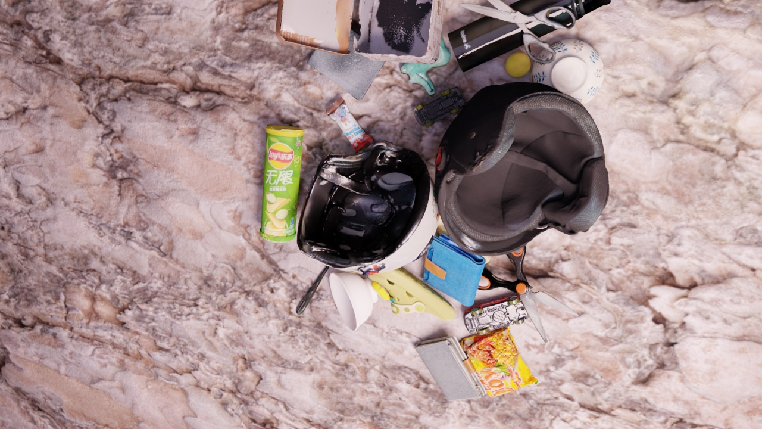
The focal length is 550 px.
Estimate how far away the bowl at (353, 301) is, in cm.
104.8
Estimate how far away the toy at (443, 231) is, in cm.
97.8
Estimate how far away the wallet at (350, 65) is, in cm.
97.0
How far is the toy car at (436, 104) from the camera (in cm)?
94.4
